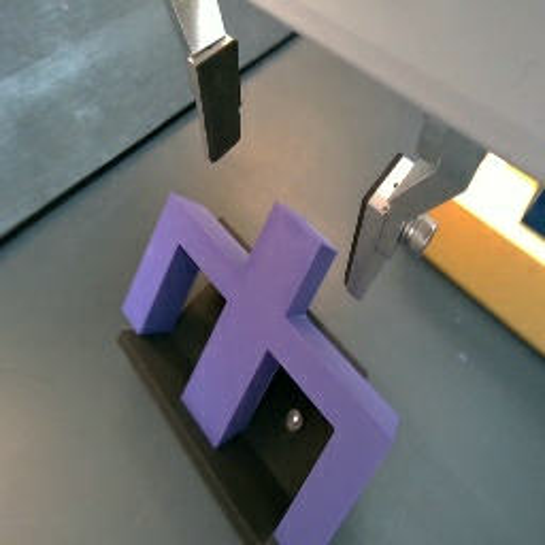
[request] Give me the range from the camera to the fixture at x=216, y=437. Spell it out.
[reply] eighteen centimetres
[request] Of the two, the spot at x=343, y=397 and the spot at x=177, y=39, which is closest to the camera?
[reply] the spot at x=343, y=397
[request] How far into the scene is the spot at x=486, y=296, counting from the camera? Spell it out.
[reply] twenty-four centimetres
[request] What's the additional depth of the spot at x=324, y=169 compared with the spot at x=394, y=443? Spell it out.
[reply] eleven centimetres
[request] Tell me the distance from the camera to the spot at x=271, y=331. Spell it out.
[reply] seventeen centimetres
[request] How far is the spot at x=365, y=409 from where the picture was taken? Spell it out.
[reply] fourteen centimetres
